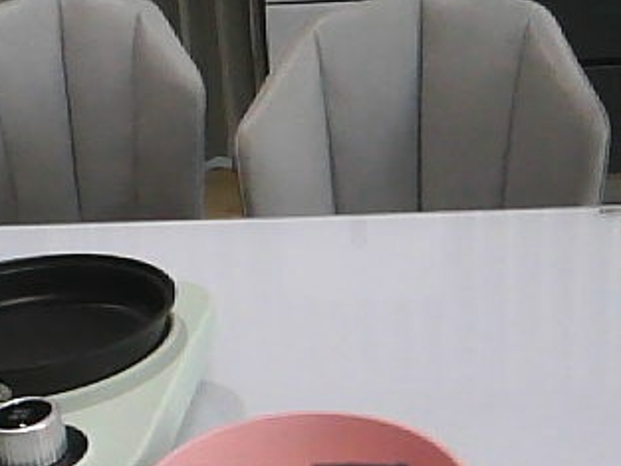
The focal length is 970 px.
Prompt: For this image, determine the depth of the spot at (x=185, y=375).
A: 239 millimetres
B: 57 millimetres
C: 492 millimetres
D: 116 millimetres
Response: C

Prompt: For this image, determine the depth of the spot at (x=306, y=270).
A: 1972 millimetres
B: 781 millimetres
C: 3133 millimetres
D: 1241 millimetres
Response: B

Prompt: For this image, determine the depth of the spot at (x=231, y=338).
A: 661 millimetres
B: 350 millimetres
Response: A

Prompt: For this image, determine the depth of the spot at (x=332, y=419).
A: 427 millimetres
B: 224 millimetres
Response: A

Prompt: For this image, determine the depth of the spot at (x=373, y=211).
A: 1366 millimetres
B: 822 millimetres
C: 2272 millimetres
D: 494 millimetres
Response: A

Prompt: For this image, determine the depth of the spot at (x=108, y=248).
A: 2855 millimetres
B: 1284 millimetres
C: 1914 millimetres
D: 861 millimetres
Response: D

